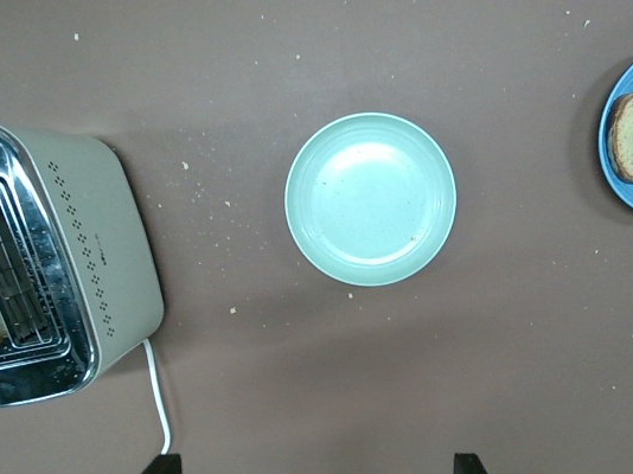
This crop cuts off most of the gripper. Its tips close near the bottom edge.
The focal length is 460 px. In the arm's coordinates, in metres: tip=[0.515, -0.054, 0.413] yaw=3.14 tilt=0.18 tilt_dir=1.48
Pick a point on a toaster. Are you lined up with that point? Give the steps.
Toaster: pixel (64, 296)
Going straight down, the gripper lands at: (345, 249)
Error right in the picture ≈ -0.240 m
Error up in the picture ≈ -0.004 m
Picture right, in the arm's axes = (cos(yaw), sin(yaw)) = (cos(3.14), sin(3.14)) = (-1.000, 0.002)
Picture up, in the arm's axes = (-sin(yaw), cos(yaw)) = (-0.002, -1.000)
Move = error right · picture right + error up · picture up = -0.240 · (-1.000, 0.002) + (-0.004) · (-0.002, -1.000) = (0.240, 0.004) m
New position = tip + move = (0.515, -0.054) + (0.240, 0.004) = (0.755, -0.050) m
Length of the move = √(0.240² + 0.004²) = 0.240 m
Lined up (within 0.02 m)? 0.240 ≥ 0.02, so no
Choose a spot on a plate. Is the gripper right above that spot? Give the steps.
Plate: pixel (370, 196)
Going straight down, the gripper lands at: (345, 249)
Error right in the picture ≈ 0.032 m
Error up in the picture ≈ 0.064 m
Picture right, in the arm's axes = (cos(yaw), sin(yaw)) = (cos(3.14), sin(3.14)) = (-1.000, 0.002)
Picture up, in the arm's axes = (-sin(yaw), cos(yaw)) = (-0.002, -1.000)
Move = error right · picture right + error up · picture up = 0.032 · (-1.000, 0.002) + 0.064 · (-0.002, -1.000) = (-0.032, -0.064) m
New position = tip + move = (0.515, -0.054) + (-0.032, -0.064) = (0.483, -0.118) m
Length of the move = √((-0.032)² + (-0.064)²) = 0.072 m
Lined up (within 0.02 m)? 0.072 ≥ 0.02, so no
